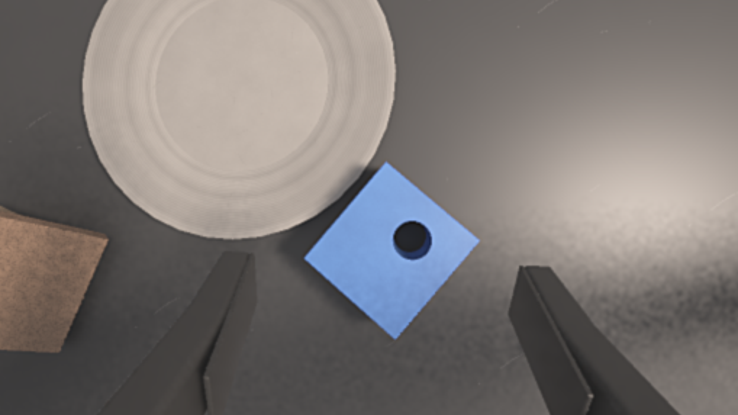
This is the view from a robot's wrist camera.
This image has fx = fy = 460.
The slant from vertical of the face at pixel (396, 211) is 90°.
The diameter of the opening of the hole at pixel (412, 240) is 2.5 cm.
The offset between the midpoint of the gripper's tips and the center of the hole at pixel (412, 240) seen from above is 1.4 cm.
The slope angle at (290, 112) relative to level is 0°.
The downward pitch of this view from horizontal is 87°.
